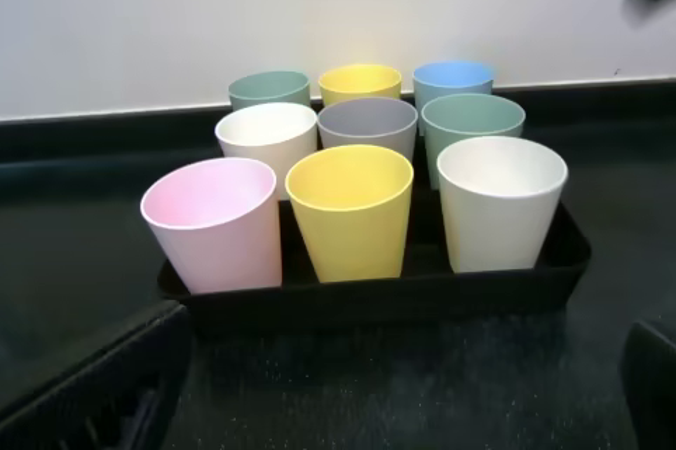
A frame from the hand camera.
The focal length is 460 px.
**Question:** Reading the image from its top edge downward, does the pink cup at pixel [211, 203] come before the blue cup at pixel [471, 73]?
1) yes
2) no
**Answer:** 2

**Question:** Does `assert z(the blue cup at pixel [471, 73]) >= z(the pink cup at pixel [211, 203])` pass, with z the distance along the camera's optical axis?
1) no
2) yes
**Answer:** 2

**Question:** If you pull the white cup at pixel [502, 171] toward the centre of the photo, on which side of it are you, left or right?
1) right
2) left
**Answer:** 2

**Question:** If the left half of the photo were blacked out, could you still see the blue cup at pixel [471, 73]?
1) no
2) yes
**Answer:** 2

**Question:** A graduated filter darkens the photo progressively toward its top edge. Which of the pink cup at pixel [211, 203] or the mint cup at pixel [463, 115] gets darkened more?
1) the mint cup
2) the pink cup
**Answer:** 1

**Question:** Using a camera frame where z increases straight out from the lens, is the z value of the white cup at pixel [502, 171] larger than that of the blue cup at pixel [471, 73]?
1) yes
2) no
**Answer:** 2

